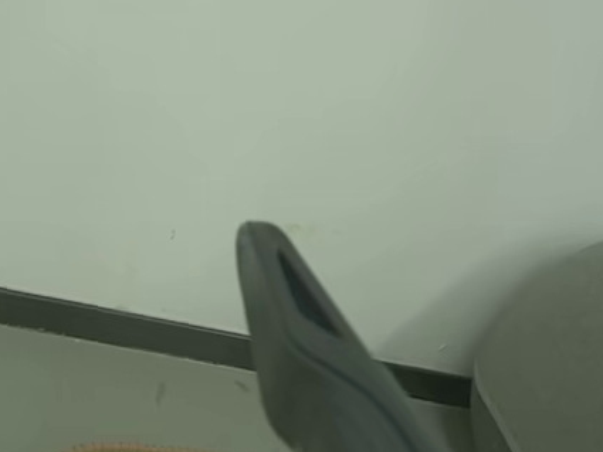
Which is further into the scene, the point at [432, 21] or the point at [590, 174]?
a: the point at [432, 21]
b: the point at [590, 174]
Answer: b
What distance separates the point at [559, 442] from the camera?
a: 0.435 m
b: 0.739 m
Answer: b
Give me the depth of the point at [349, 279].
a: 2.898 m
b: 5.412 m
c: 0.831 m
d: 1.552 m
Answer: c
